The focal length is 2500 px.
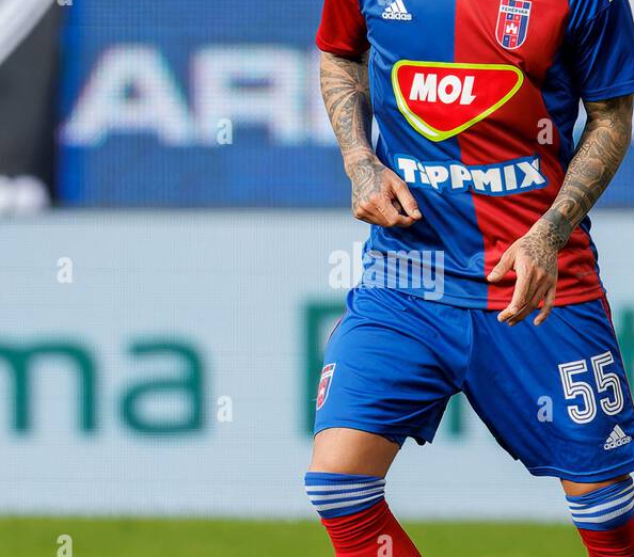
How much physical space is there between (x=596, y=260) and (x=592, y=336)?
235 mm

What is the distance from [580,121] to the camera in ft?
41.1

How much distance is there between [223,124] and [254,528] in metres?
2.03

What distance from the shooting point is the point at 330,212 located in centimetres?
1232

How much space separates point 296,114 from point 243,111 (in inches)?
10.3

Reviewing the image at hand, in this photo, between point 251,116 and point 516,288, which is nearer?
point 516,288

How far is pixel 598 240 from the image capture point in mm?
12167

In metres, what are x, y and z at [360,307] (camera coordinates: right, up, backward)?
(0.11, -0.08, -6.55)

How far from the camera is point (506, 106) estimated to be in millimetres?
6373

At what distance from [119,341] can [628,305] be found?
246cm

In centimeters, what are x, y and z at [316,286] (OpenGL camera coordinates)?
(0, -4, -1220)

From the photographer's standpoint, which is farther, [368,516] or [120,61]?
[120,61]

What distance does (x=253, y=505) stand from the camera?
1211 centimetres

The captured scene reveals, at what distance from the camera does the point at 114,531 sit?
461 inches

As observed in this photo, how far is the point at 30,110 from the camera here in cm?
1239

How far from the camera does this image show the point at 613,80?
638 centimetres

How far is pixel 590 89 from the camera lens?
641 cm

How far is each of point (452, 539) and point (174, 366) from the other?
1618mm

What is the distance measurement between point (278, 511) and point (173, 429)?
0.65 meters

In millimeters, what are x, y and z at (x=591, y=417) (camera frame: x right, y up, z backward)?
(698, -354, -6333)
